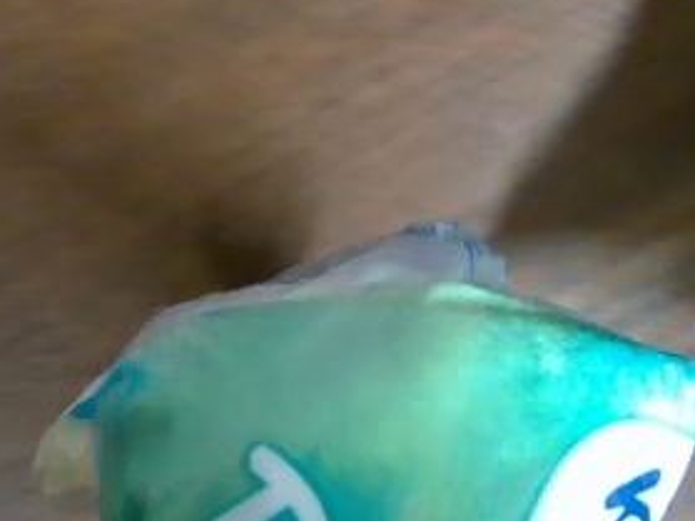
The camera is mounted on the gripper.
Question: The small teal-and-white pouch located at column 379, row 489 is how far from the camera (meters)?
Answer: 0.061

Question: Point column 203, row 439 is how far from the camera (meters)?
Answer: 0.065

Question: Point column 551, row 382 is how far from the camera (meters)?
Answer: 0.063

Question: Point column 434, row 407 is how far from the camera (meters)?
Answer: 0.061

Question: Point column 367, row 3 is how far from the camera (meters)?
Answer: 0.110

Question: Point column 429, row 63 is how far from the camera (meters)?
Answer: 0.113

